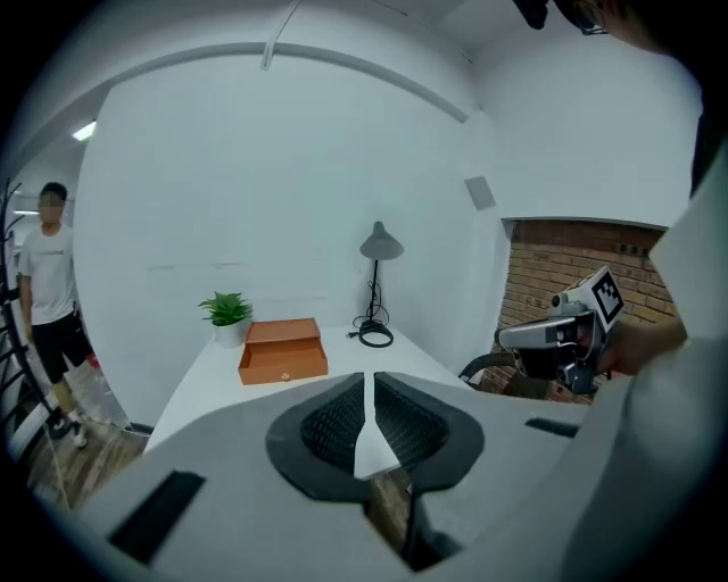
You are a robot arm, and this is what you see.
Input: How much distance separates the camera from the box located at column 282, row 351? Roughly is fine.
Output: 53 centimeters.
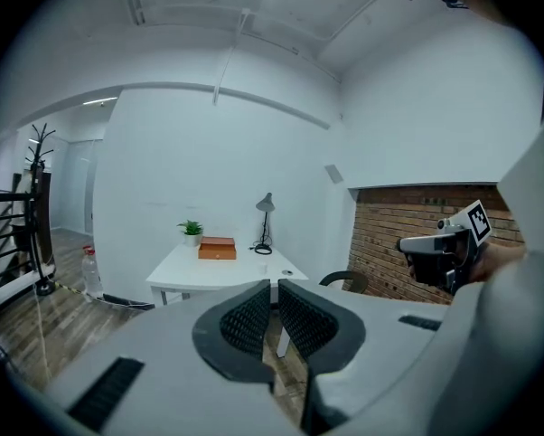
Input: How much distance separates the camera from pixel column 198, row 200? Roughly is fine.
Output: 103 centimeters.
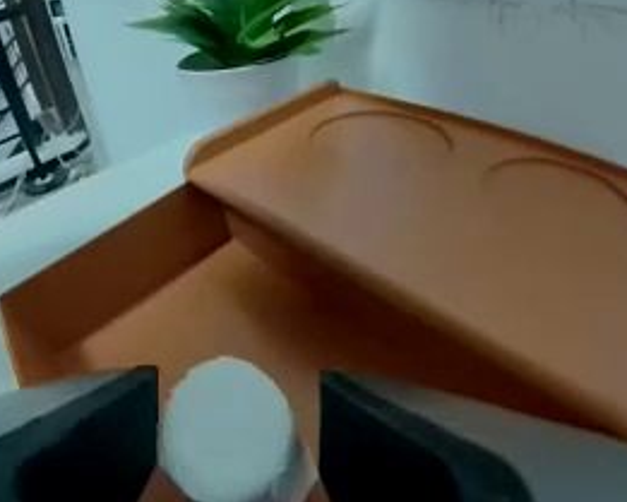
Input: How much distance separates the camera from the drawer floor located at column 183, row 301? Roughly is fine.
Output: 21 centimeters.
